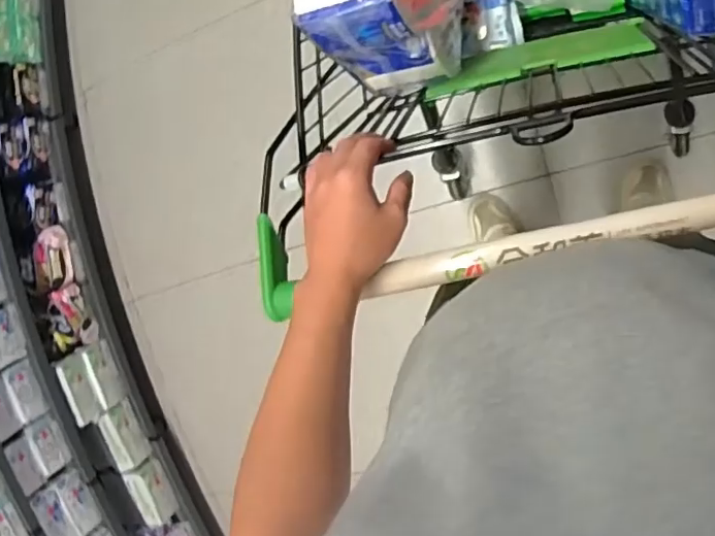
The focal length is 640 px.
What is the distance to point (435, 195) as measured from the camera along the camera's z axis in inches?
57.85

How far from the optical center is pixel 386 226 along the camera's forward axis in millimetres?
506

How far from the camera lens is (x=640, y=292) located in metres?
0.333

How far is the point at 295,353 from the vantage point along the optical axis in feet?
1.518

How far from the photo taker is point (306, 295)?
19.36 inches

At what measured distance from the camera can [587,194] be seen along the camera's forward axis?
1352 millimetres

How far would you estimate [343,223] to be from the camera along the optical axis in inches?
19.51

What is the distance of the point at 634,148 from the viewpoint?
1295 millimetres

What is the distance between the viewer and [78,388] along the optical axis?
1520 millimetres

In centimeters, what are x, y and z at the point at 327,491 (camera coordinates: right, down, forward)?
(-2.7, 14.7, 41.3)

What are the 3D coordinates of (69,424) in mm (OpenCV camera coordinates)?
(-769, 377, 1486)

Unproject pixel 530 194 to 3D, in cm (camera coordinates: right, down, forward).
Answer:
(39.4, -16.9, 141.6)
